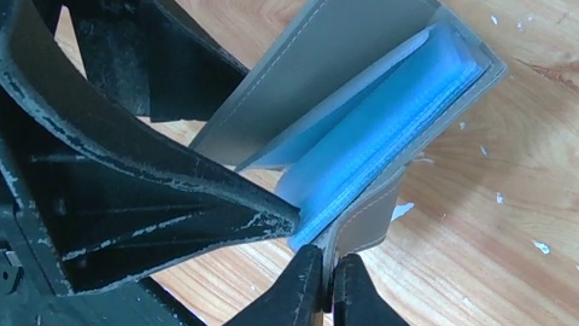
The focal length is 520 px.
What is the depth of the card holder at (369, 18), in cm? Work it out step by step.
Physical span ≈ 6.0 cm
Opposite edges: (272, 46), (409, 160)
Span in pixels = sqrt((409 - 272)^2 + (160 - 46)^2) = 178 px
Depth = focal length * physical span / span in pixels = 520 * 6.0 / 178 = 17.5 cm
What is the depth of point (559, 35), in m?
0.205
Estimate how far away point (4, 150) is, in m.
0.113
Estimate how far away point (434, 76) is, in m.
0.169
